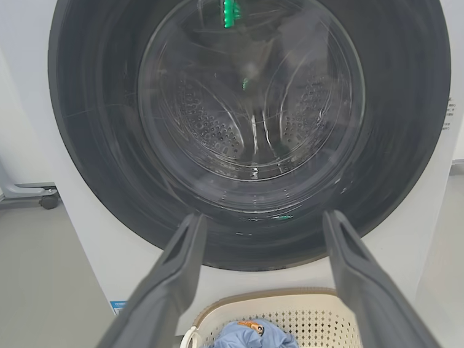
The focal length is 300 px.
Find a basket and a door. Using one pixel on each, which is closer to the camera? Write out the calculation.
Basket: pixel (320, 326), depth: about 56.8 cm
Door: pixel (110, 136), depth: about 39.8 cm
Depths: 39.8 < 56.8
Closer: door
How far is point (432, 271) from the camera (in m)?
0.76
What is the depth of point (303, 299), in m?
0.55
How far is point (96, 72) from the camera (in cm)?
35.9
